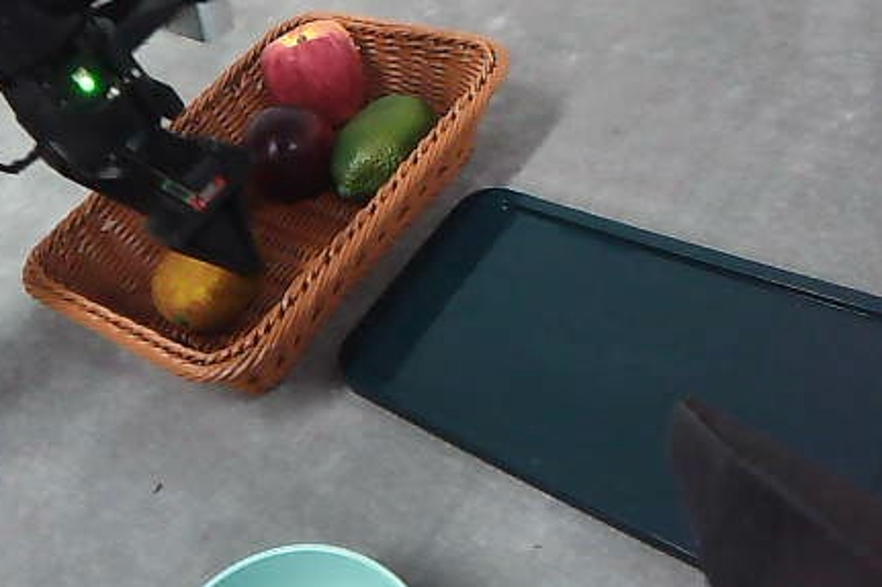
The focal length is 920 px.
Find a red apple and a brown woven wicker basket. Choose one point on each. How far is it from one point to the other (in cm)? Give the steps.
Red apple: at (310, 64), depth ≈ 60.8 cm
Brown woven wicker basket: at (101, 268), depth ≈ 58.6 cm
Gap across the image ≈ 18.8 cm
Depth gap = 60.8 − 58.6 = 2.2 cm
Straight-line distance = √(gap across the image² + depth gap²) = √(18.8² + 2.2²) = 18.9 cm
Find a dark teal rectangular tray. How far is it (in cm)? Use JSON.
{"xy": [543, 336], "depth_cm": 48.4}
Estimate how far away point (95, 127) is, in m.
0.436
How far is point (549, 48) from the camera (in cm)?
67.1
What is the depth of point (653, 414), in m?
0.435
